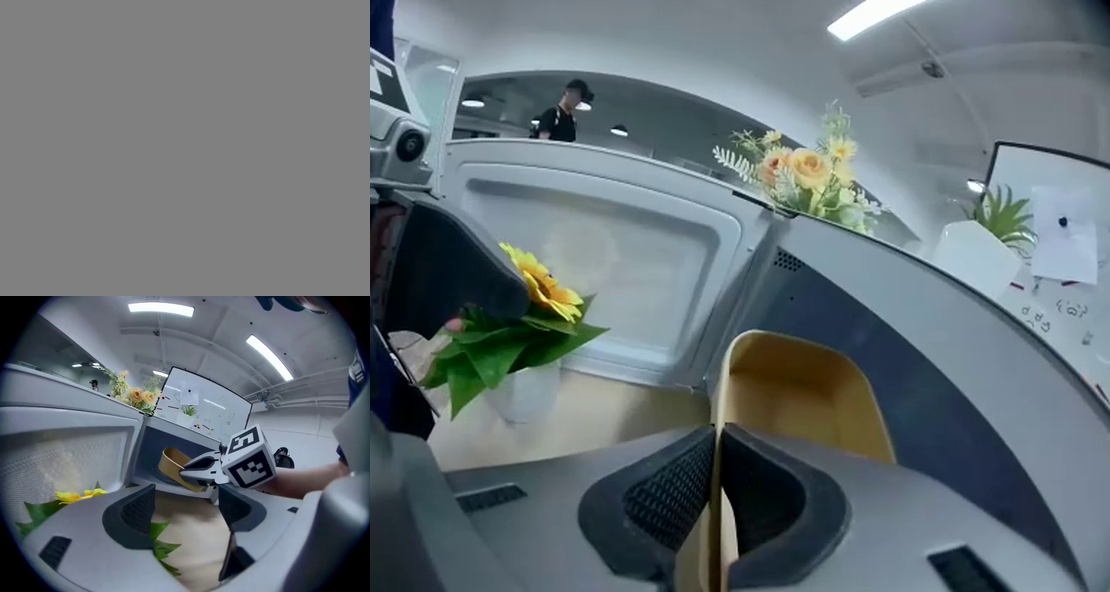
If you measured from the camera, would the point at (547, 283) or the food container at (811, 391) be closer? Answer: the point at (547, 283)
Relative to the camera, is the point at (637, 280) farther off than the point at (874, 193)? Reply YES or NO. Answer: NO
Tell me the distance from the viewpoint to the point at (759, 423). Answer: 14.0 cm
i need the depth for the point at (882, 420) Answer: 12.9 cm
